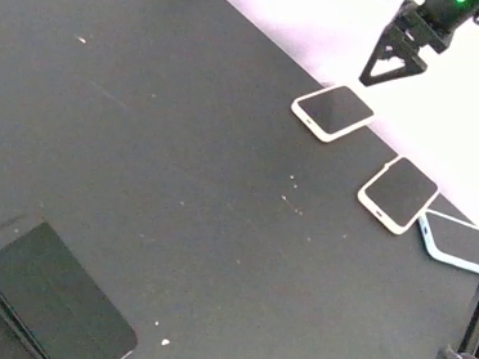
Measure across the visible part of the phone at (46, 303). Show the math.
Real size ≈ 6.9 cm
Edge pixels: (19, 325), (86, 272)
Apparent size = √((86 - 19)² + (325 - 272)²) = 85 px
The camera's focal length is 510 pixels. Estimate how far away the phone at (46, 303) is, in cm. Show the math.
Depth = focal length × real size / apparent size = 510 × 6.9 / 85 = 41.4 cm
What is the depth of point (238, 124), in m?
0.64
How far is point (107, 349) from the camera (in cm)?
40.0
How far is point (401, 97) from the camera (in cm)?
78.2
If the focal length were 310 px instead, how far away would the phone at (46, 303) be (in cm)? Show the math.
Depth = focal length × real size / apparent size = 310 × 6.9 / 85 = 25.2 cm
